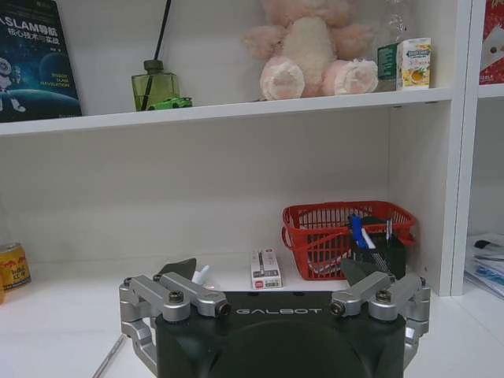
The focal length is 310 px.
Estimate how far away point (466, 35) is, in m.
0.439
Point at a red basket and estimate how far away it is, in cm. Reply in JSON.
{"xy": [316, 232], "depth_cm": 56.3}
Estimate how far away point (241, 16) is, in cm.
66.0
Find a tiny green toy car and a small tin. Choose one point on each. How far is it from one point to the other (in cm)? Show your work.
Tiny green toy car: pixel (176, 102), depth ≈ 52.8 cm
Small tin: pixel (14, 269), depth ≈ 66.4 cm
Offset in the image plane ≈ 49.9 cm
Depth offset = 66.4 − 52.8 = 13.6 cm
Total distance = √(offset in the image plane² + depth offset²) = √(49.9² + 13.6²) = 51.7 cm
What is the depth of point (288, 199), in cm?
74.4
